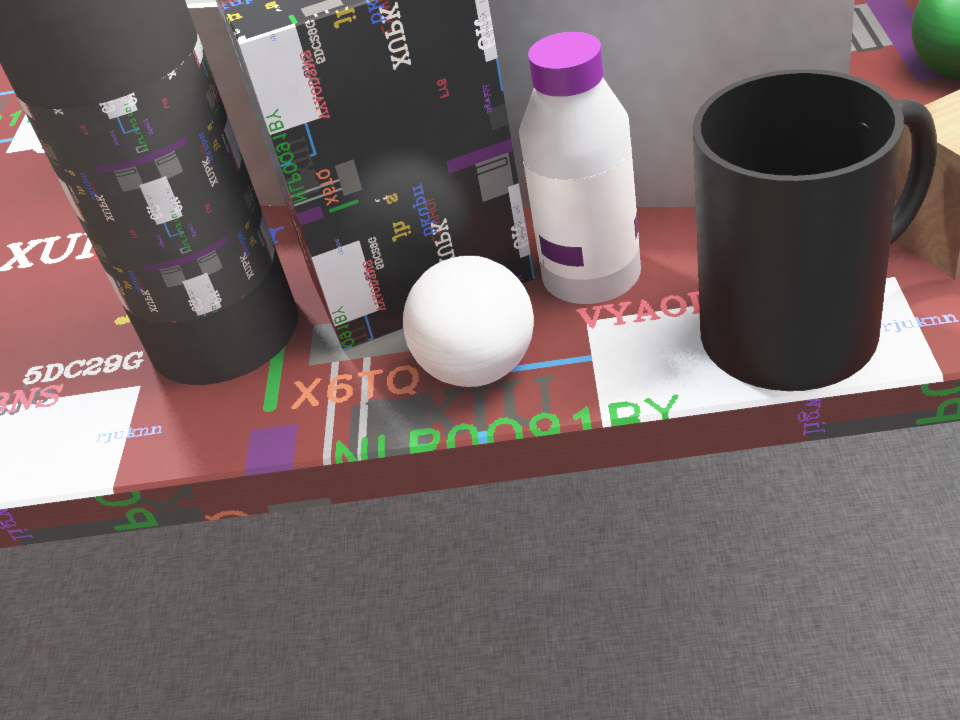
Operator: please estimate depth for the mug near (802, 232)
(Unit: centimetres)
Robot: ~40.4 cm.
Operator: From this vantage point, how far off is the bottle near (579, 173), in centimetres?
Robot: ~47.1 cm.
Operator: Please tell me whether the surface at (768, 282) or the surface at (214, 299) is farther from the camera.
Robot: The surface at (214, 299).
Operator: The bottle near (579, 173) to the surface at (28, 453), how far, in centimetres?
Robot: ~28.1 cm.
